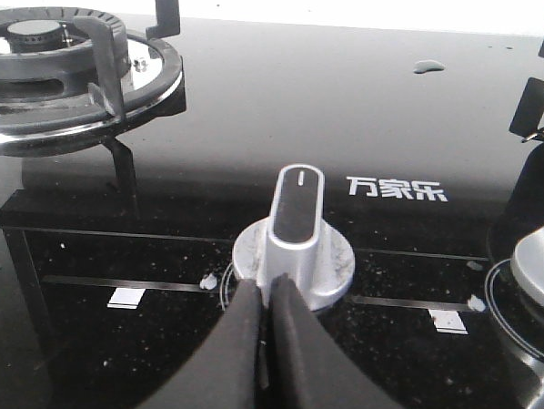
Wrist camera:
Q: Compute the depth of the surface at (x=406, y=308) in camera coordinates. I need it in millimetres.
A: 166 mm
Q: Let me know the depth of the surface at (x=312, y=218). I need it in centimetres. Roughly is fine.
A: 14 cm
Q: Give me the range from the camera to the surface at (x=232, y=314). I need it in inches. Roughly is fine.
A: 3 in
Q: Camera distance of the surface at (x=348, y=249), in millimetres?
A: 163 mm
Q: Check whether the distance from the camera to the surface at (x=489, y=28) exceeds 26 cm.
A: yes
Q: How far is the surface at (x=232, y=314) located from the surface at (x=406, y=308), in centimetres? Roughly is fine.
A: 10 cm
